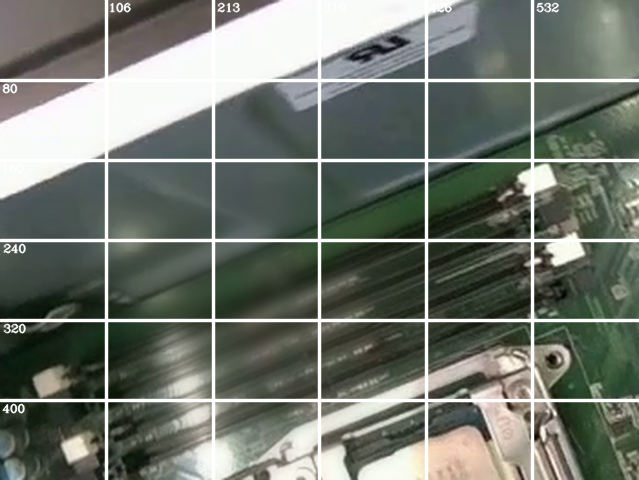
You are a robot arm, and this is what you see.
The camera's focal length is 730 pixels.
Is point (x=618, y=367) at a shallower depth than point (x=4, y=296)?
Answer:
no
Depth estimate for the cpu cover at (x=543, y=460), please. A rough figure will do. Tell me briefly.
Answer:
Seen from the camera, the cpu cover at (x=543, y=460) lies at a depth of 20 centimeters.
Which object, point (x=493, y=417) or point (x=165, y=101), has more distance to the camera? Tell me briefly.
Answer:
When point (x=493, y=417) and point (x=165, y=101) are compared by camera distance, the farther is point (x=493, y=417).
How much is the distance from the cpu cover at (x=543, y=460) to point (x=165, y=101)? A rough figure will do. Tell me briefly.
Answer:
Between the cpu cover at (x=543, y=460) and point (x=165, y=101), the distance is 17 centimeters.
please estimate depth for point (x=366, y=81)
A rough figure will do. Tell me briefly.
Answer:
Point (x=366, y=81) sits 11 centimeters from the camera.
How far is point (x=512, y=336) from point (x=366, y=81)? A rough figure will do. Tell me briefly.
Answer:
The straight-line distance between point (x=512, y=336) and point (x=366, y=81) is 12 centimeters.
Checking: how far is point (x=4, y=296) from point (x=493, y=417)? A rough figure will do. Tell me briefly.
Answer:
From point (x=4, y=296) to point (x=493, y=417) it is 13 centimeters.
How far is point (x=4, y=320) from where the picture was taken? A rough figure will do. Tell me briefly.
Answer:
Point (x=4, y=320) appears at a camera distance of 20 centimeters.
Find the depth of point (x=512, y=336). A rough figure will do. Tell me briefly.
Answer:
Point (x=512, y=336) has a depth from the camera of 21 centimeters.
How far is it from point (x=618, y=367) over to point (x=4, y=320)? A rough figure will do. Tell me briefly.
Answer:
As the crow flies, point (x=618, y=367) to point (x=4, y=320) is 17 centimeters.
